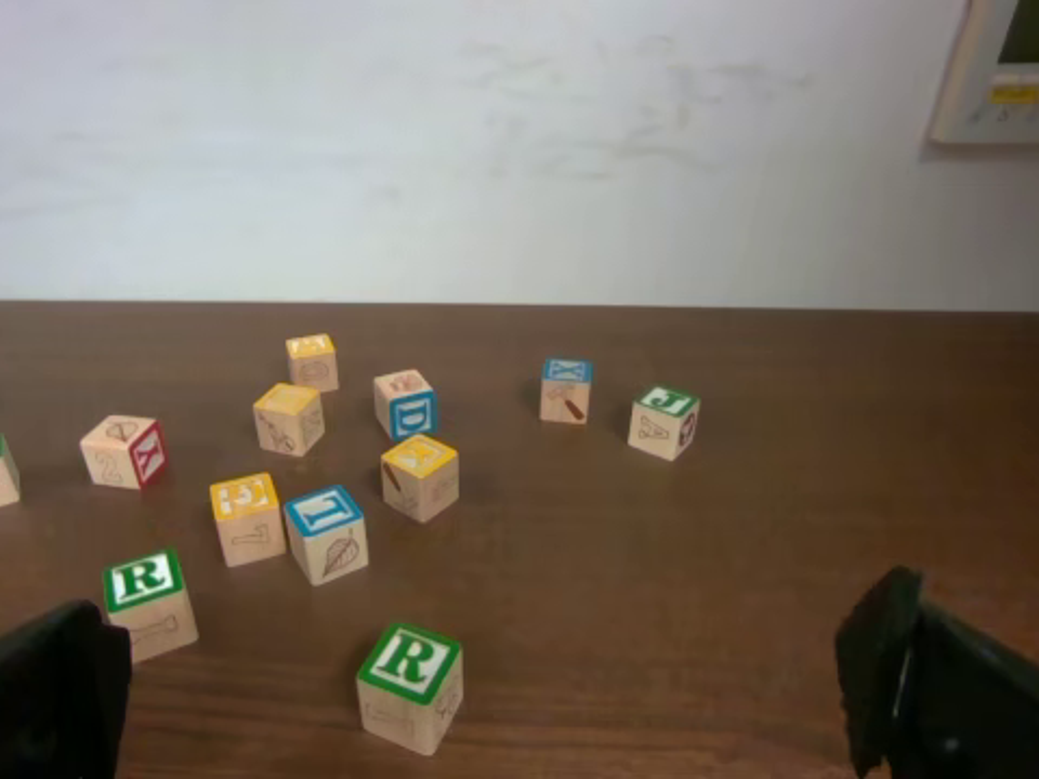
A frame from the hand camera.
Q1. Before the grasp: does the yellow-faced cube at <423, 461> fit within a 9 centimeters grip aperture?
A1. yes

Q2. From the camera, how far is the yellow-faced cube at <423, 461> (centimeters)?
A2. 36.9 centimeters

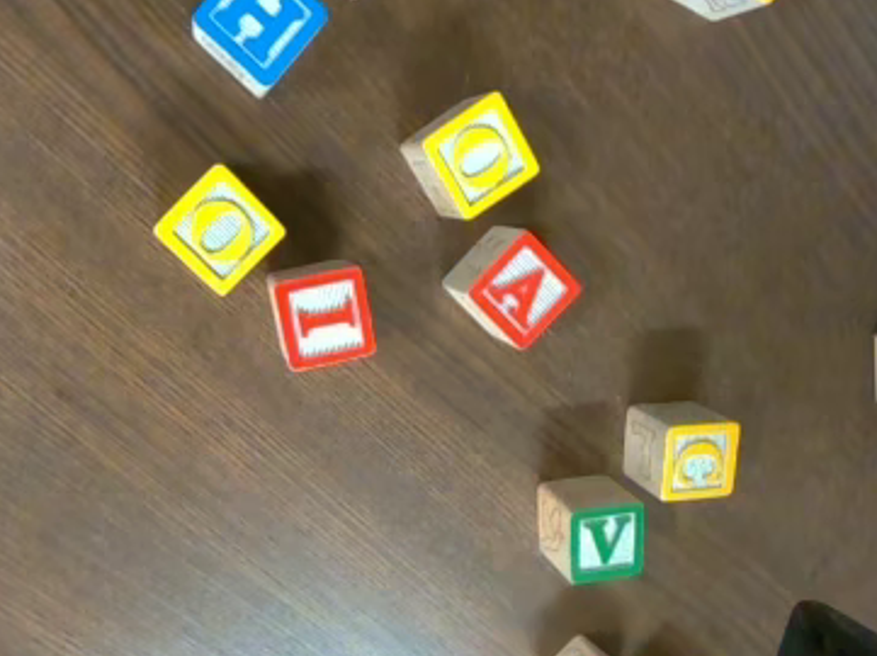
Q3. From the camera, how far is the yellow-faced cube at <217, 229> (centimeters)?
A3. 24.9 centimeters

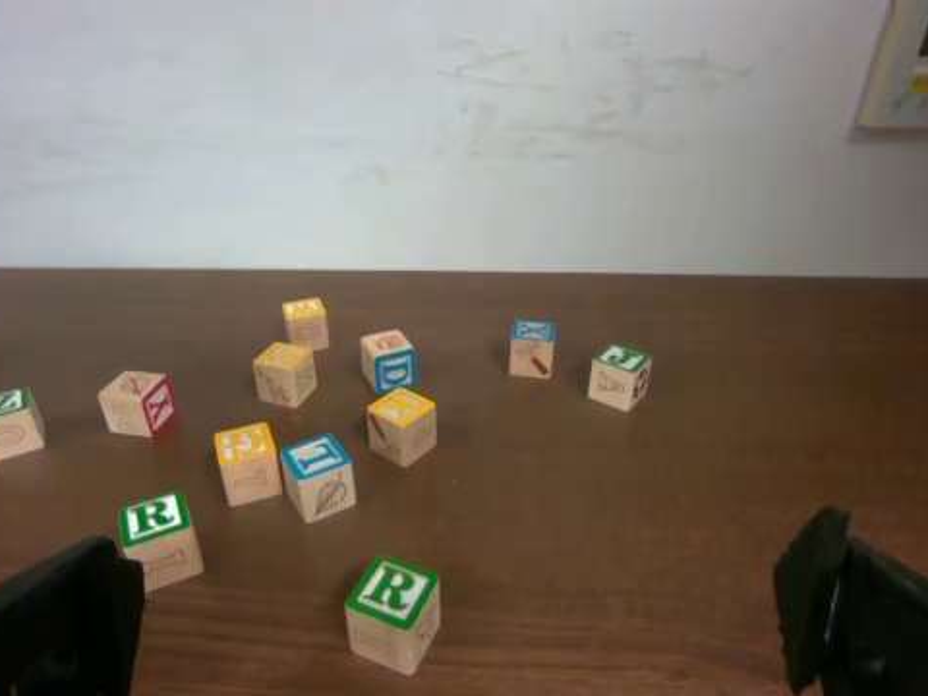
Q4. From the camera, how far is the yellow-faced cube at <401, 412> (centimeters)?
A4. 36.9 centimeters

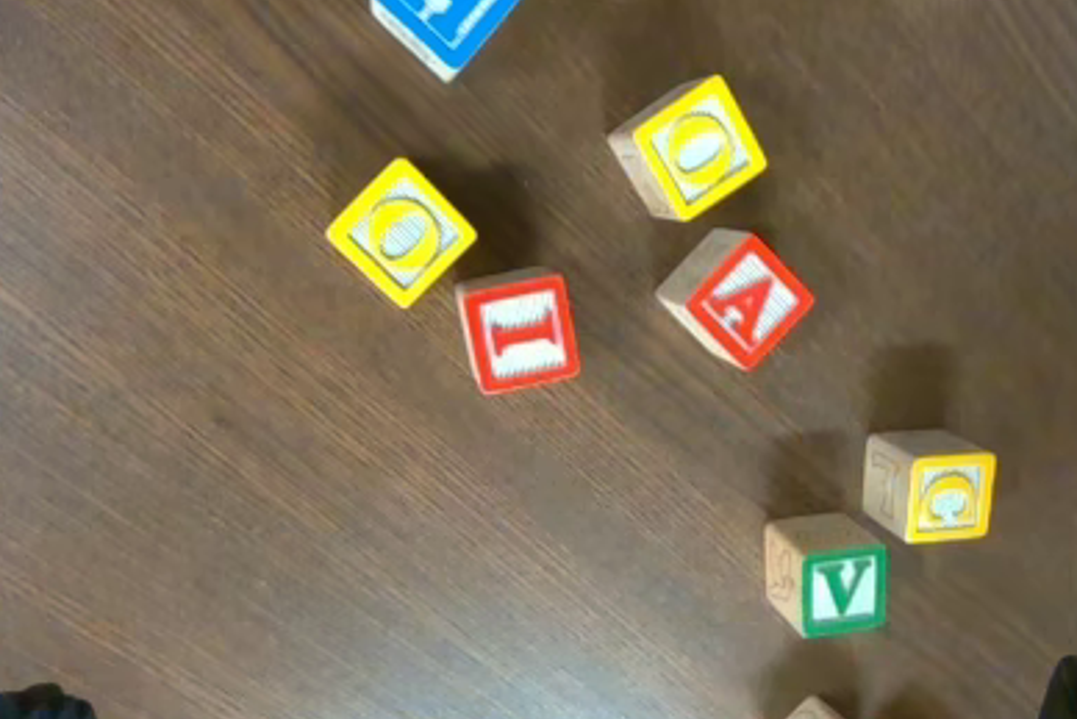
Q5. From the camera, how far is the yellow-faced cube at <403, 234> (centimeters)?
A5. 24.8 centimeters

